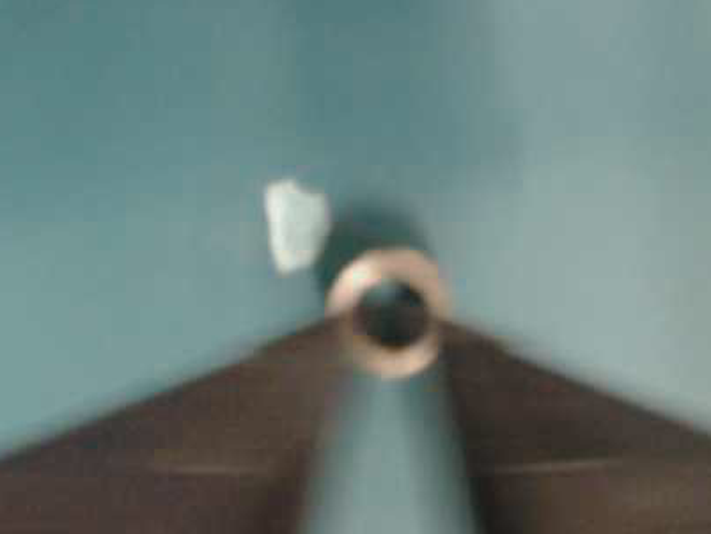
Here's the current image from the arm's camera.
What depth would a depth sensor at the camera report for point column 156, row 139 (cm)? Format: JSON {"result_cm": 23.3}
Can you measure point column 140, row 48 to point column 46, row 27 (cm)? Format: JSON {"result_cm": 2.0}
does the washer sit further than 40 centimeters away from the lens
Format: JSON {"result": false}
